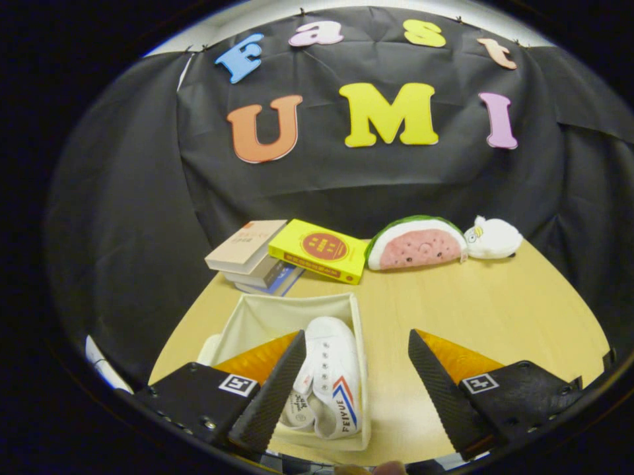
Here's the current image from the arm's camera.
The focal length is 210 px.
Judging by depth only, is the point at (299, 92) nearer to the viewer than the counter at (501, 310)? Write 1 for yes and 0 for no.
0

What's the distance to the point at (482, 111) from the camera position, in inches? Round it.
I'd say 20 in.

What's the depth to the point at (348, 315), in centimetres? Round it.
Looks like 30 cm.

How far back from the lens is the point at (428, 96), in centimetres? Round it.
The depth is 54 cm.

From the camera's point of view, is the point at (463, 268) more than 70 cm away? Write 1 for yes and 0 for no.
0

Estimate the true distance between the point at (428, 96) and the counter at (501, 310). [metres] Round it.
The distance is about 0.85 m.

